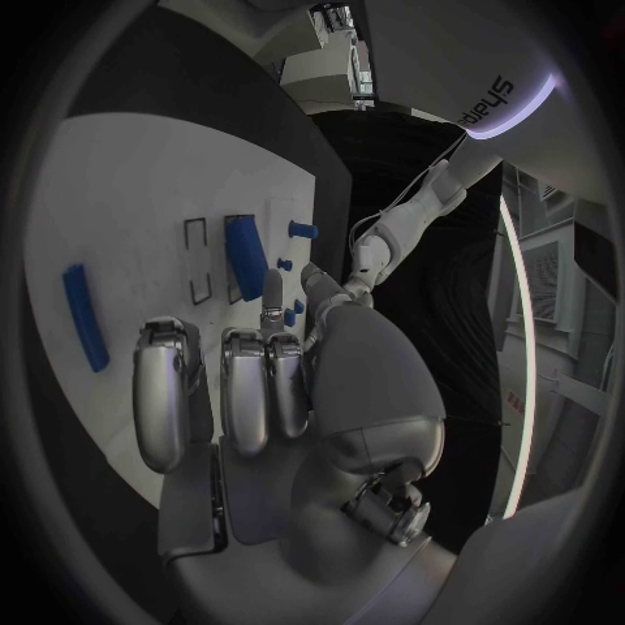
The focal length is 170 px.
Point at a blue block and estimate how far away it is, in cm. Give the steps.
Location: (242, 255)
Endpoints: (228, 261), (263, 251)
Apparent size = sqrt((263 - 228)**2 + (261 - 251)**2) = 36 px
Actual size ~ 3.3 cm
Depth = focal length * actual size / apparent size = 170 * 3.3 / 36 = 15.6 cm
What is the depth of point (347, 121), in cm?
103.3
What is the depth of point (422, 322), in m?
0.896
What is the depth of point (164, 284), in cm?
10.7
